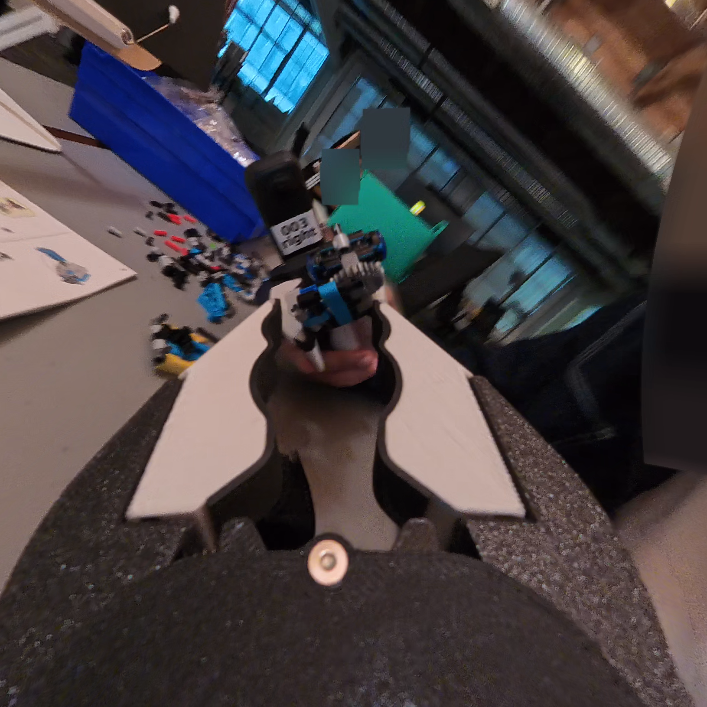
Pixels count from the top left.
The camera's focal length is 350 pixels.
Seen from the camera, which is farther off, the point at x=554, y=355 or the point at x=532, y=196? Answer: point at x=532, y=196
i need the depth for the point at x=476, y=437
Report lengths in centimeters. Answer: 7.9
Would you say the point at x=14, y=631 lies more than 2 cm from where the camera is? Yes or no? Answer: yes
